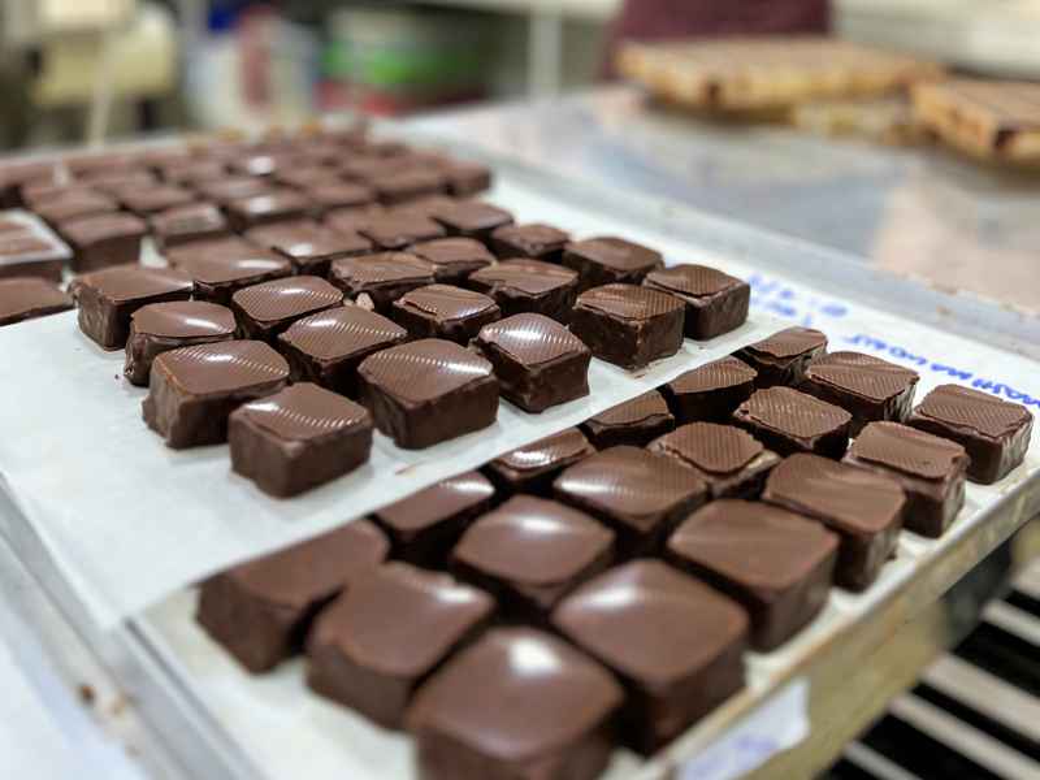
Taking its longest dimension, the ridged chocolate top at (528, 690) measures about 31 mm.
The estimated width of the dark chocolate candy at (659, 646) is 28 mm.
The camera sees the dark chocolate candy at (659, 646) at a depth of 242 mm.
